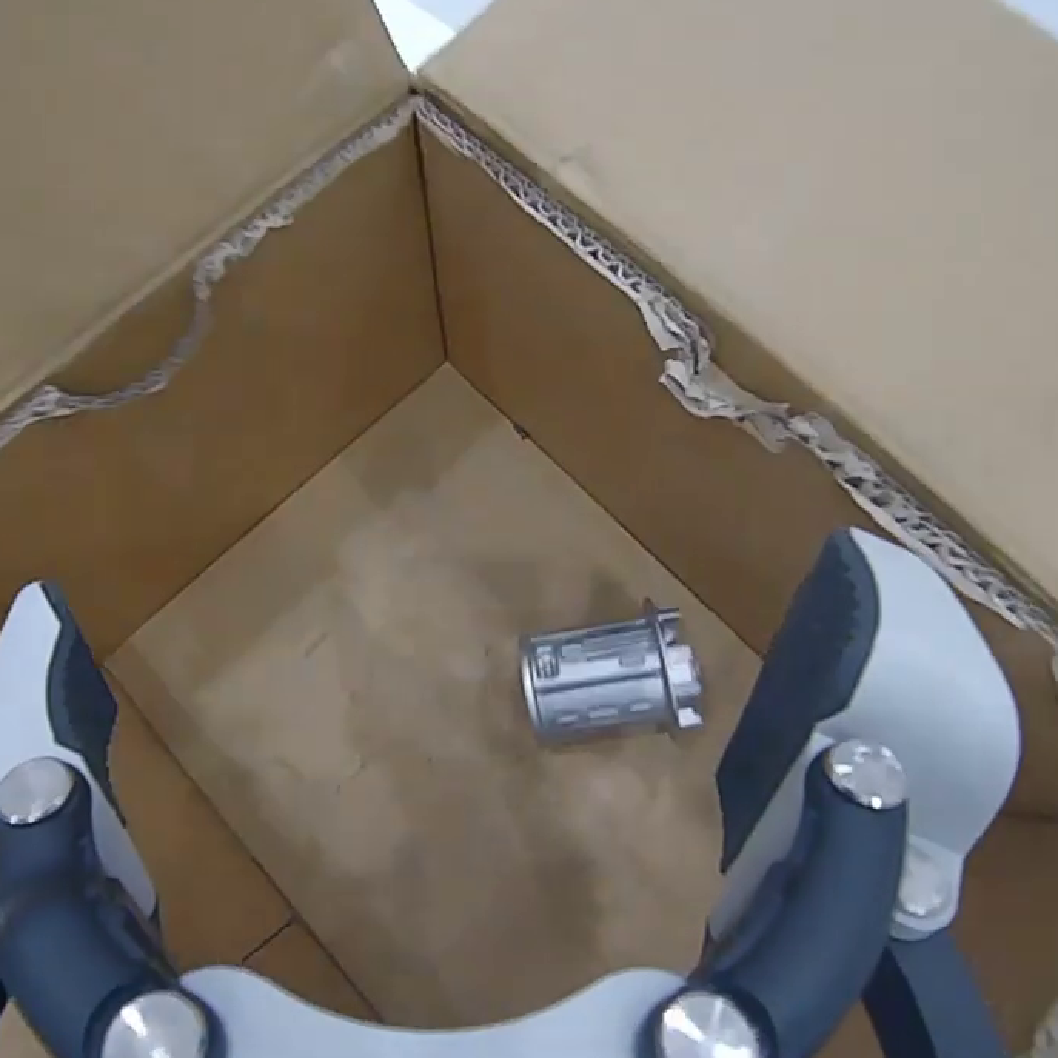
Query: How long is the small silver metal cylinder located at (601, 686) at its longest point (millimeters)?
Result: 69 mm.
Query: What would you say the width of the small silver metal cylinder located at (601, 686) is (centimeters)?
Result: 4.2 cm.
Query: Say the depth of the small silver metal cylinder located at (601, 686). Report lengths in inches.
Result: 11.5 in.
